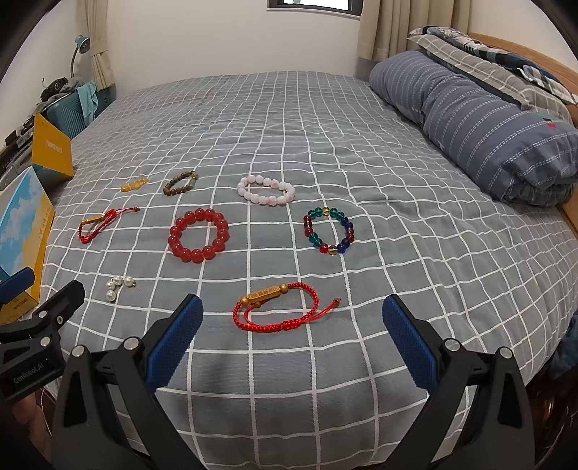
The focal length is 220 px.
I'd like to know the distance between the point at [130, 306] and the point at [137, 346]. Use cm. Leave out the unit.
15.6
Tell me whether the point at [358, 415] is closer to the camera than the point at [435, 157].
yes
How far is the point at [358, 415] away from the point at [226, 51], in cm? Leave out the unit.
134.7
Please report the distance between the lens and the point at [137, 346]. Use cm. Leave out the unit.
6.0
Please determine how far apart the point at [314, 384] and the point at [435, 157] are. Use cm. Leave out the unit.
54.5
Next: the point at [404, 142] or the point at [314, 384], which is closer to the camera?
point at [314, 384]
